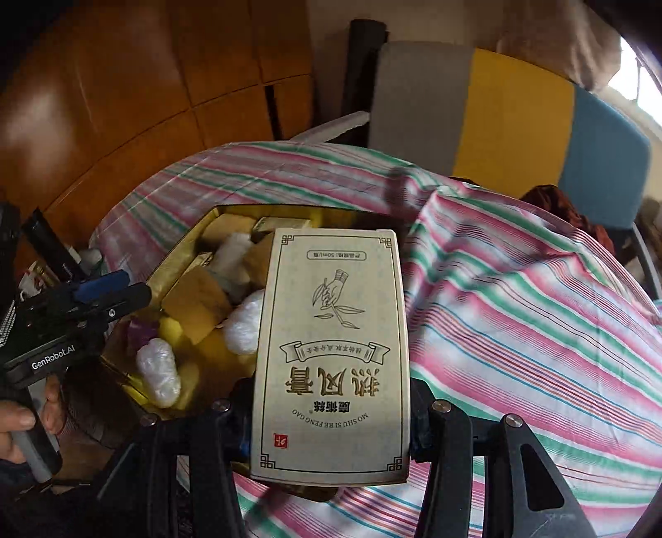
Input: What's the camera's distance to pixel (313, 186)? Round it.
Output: 17 inches.
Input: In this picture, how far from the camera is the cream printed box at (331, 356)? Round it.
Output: 3 inches.
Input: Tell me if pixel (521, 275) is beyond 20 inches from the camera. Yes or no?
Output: No.
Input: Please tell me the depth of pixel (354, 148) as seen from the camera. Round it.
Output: 19 inches.
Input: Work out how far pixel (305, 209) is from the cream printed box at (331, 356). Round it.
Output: 10 inches.
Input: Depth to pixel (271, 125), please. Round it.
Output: 41 inches.
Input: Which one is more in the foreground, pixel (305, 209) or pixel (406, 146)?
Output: Pixel (305, 209).
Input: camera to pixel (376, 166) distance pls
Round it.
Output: 18 inches.
